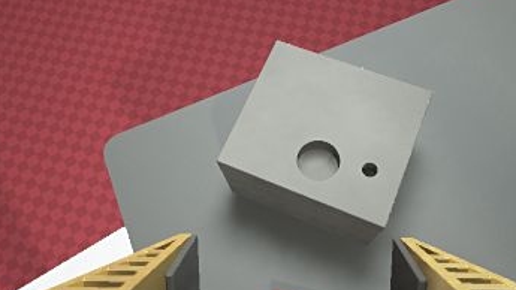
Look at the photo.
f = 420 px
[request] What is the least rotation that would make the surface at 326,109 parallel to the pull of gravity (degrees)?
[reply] approx. 90°
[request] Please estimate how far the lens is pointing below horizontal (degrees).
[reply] approx. 67°
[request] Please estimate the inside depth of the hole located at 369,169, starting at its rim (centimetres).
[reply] approx. 1.3 cm
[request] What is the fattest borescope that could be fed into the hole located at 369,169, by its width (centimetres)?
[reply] approx. 1.0 cm
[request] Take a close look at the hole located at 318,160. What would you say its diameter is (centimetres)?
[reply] approx. 2.9 cm
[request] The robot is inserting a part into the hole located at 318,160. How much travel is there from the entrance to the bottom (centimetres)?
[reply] approx. 1.5 cm
